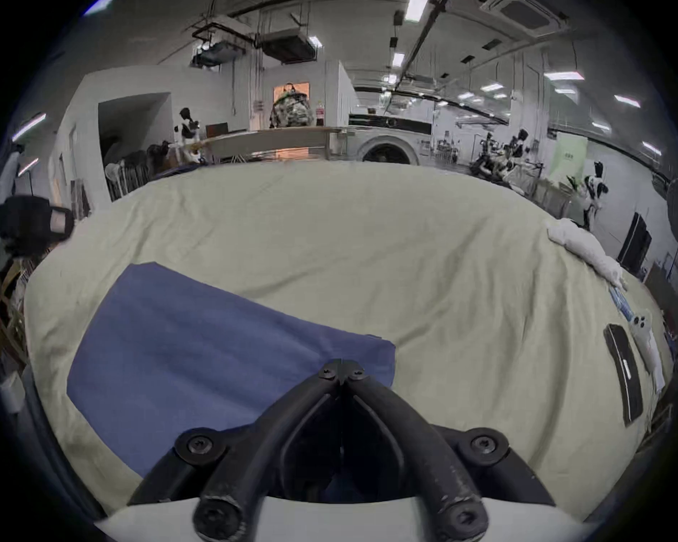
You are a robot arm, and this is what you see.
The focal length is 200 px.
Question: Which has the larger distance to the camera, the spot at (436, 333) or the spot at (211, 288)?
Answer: The spot at (211, 288)

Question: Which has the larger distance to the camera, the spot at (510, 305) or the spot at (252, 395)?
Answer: The spot at (510, 305)

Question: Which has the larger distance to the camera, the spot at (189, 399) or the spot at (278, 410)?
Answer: The spot at (189, 399)

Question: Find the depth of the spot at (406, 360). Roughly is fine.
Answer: 138 mm

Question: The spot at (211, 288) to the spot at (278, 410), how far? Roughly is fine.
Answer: 155 mm

